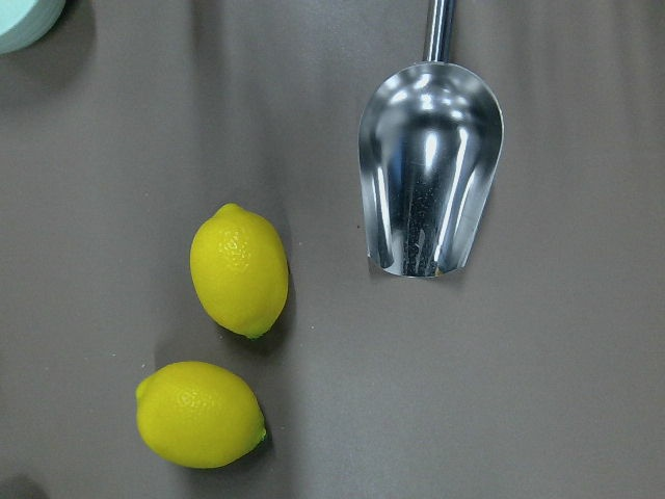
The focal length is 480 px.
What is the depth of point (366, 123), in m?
0.33
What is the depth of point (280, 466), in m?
0.37
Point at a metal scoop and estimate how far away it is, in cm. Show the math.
Location: (431, 187)
Opposite edges: (358, 138), (502, 138)
Apparent size = 502 - 358 = 144 px
True size ≈ 9.6 cm
Depth = focal length · true size / apparent size = 480 · 9.6 / 144 = 32.0 cm
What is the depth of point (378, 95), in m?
0.32
